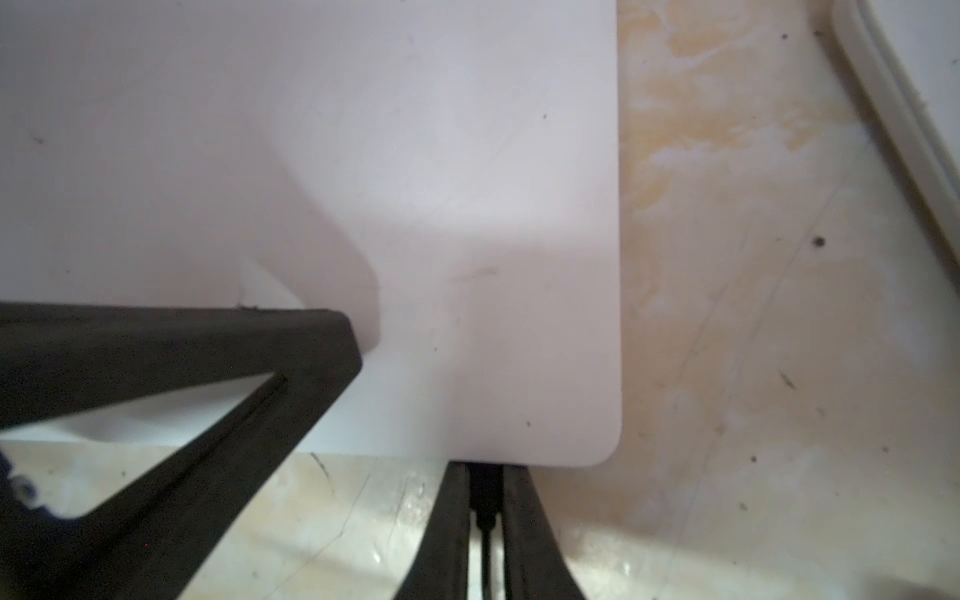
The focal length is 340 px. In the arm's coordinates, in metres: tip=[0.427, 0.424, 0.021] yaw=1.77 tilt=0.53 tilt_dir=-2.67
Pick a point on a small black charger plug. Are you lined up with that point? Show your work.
Small black charger plug: pixel (485, 498)
Where the gripper would land: (484, 486)
Error right in the image ≈ 0.001 m
Error up in the image ≈ -0.001 m
Image right, in the arm's axes = (cos(yaw), sin(yaw)) = (cos(1.77), sin(1.77)) = (-0.198, 0.980)
Image up, in the arm's axes = (-sin(yaw), cos(yaw)) = (-0.980, -0.198)
Move = error right × image right + error up × image up = 0.001 × (-0.198, 0.980) + (-0.001) × (-0.980, -0.198) = (0.001, 0.001) m
Goal = tip + move = (0.427, 0.424) + (0.001, 0.001) = (0.428, 0.425) m
Length of the move = √(0.001² + 0.001²) = 0.001 m
Lined up (within 0.02 m)? 0.001 < 0.02, so yes
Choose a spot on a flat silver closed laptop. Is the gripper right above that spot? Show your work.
Flat silver closed laptop: pixel (468, 208)
Where the gripper would land: (484, 486)
Error right in the image ≈ -0.002 m
Error up in the image ≈ 0.070 m
Image right, in the arm's axes = (cos(yaw), sin(yaw)) = (cos(1.77), sin(1.77)) = (-0.198, 0.980)
Image up, in the arm's axes = (-sin(yaw), cos(yaw)) = (-0.980, -0.198)
Move = error right × image right + error up × image up = -0.002 × (-0.198, 0.980) + 0.070 × (-0.980, -0.198) = (-0.068, -0.016) m
Goal = tip + move = (0.427, 0.424) + (-0.068, -0.016) = (0.359, 0.408) m
Length of the move = √((-0.068)² + (-0.016)²) = 0.070 m
Lined up (within 0.02 m)? 0.070 ≥ 0.02, so no
